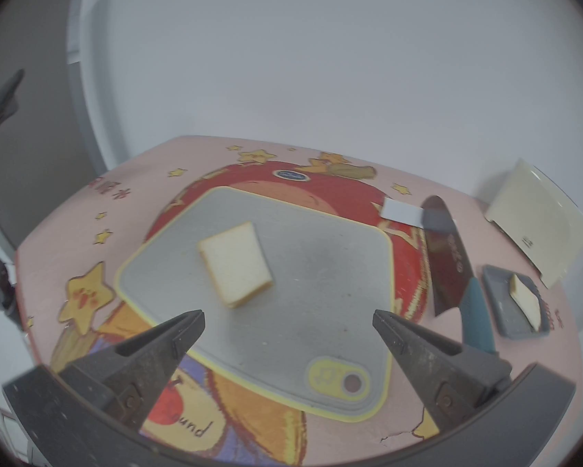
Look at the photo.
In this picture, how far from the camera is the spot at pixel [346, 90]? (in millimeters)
329 mm.
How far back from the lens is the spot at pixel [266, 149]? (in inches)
Estimated at 19.3 in.
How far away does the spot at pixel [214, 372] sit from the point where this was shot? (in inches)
I'd say 4.6 in.
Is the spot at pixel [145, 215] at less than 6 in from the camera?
no
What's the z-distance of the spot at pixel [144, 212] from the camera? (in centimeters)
I'd say 26.4 cm.
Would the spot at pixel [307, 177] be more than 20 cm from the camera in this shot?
yes
